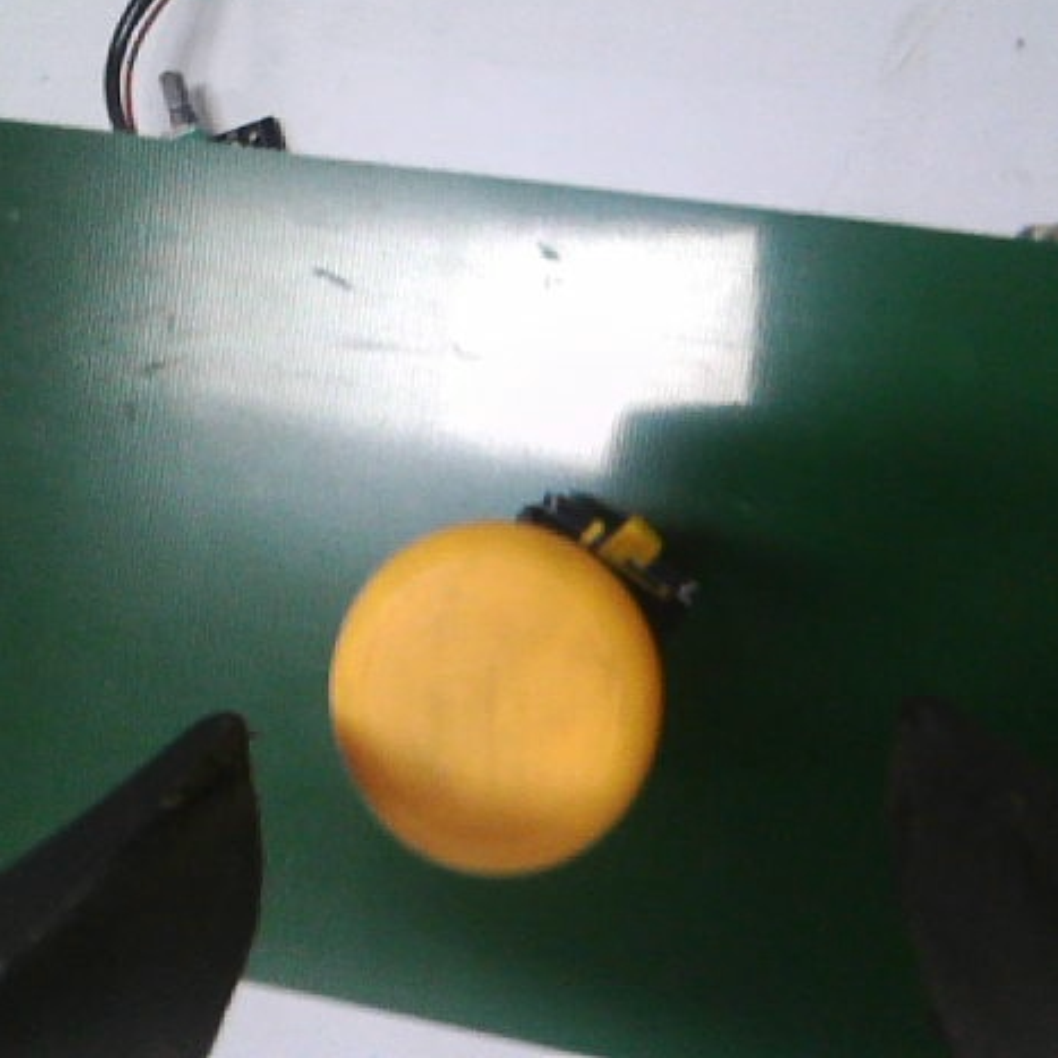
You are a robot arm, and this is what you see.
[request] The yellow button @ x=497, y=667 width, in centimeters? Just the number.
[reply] 3.7
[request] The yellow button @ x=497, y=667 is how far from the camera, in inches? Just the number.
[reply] 4.8
